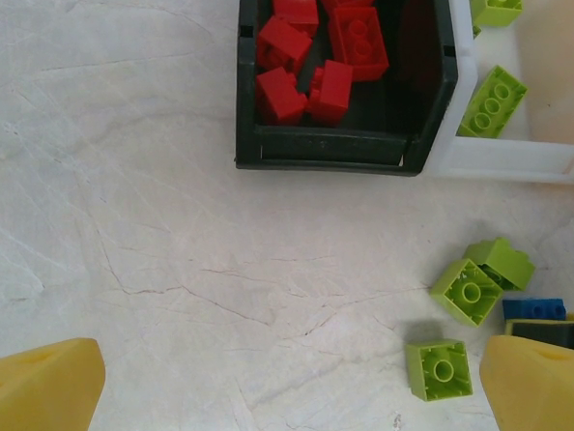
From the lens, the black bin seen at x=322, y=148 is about 23.1 cm away.
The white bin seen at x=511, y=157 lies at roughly 24.6 cm from the camera.
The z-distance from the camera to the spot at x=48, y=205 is 23.9 cm.
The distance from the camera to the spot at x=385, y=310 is 25.6 cm.
